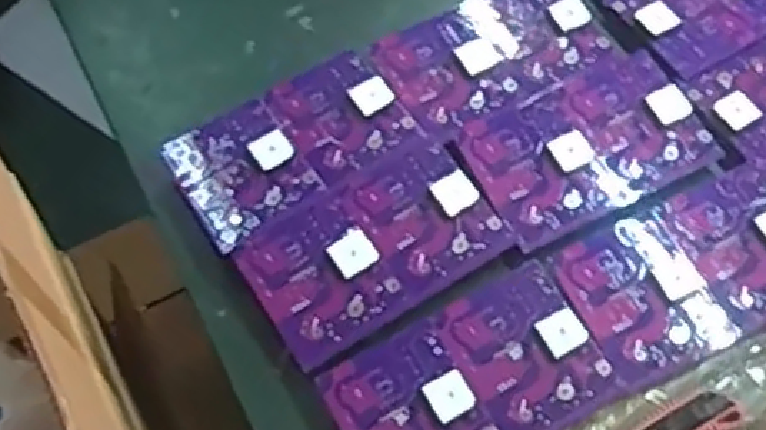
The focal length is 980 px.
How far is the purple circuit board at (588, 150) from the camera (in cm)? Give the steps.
Opposite edges: (485, 196), (688, 98)
Real span ≈ 19.5 cm
Span in the image = sqrt((688 - 485)^2 + (196 - 98)^2) = 225 px
Depth = focal length * real span / span in the image = 980 * 19.5 / 225 = 84.9 cm
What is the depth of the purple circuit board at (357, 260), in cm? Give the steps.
Opposite edges: (270, 320), (480, 188)
Real span ≈ 20.2 cm
Span in the image = sqrt((480 - 270)^2 + (320 - 188)^2) = 248 px
Depth = focal length * real span / span in the image = 980 * 20.2 / 248 = 79.8 cm
